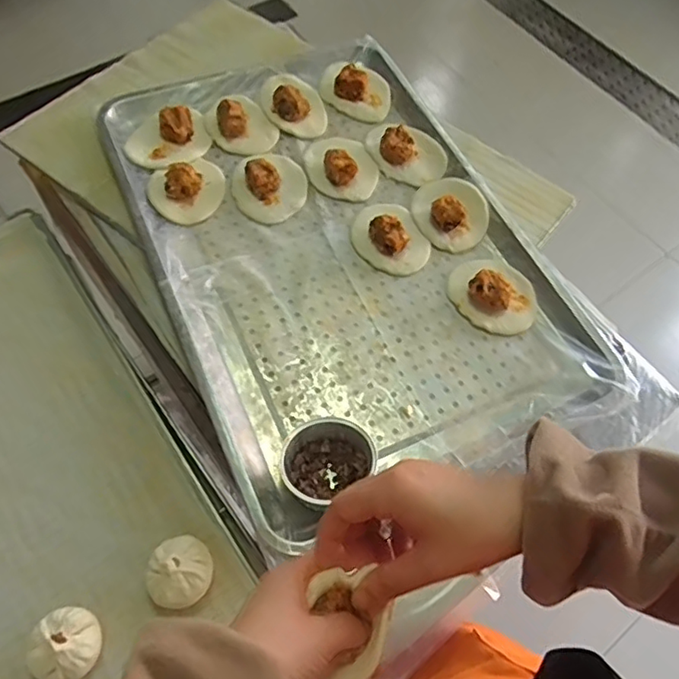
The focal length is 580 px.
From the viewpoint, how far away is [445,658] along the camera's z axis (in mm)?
560

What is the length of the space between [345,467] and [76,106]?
537 millimetres

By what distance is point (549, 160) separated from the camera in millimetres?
1802

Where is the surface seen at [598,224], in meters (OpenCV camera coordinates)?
(0.783, -0.348, 1.737)

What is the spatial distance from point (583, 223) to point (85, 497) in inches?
64.72

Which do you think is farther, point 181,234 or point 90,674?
point 181,234

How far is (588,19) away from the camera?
2.183 m

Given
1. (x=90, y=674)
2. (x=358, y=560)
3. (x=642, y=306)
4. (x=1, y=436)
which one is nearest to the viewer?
(x=358, y=560)

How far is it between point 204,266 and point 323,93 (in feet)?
0.959

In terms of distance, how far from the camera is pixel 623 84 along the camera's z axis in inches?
70.20

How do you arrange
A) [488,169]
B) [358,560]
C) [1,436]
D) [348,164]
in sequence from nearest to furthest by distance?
[358,560] < [1,436] < [348,164] < [488,169]

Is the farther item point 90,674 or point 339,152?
point 339,152

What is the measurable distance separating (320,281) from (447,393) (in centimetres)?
17.8

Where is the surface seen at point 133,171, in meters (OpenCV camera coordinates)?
(-0.229, -0.187, 0.640)

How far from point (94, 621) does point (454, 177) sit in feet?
1.884

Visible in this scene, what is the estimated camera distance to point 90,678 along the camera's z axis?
473mm

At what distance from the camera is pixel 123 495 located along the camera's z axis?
0.547 m

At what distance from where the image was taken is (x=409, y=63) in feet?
6.937

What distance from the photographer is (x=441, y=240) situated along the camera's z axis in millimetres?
645

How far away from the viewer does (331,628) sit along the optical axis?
316 mm

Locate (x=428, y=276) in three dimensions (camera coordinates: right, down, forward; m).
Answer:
(0.097, -0.069, 0.632)

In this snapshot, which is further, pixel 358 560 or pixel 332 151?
pixel 332 151

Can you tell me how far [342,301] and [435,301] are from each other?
99mm
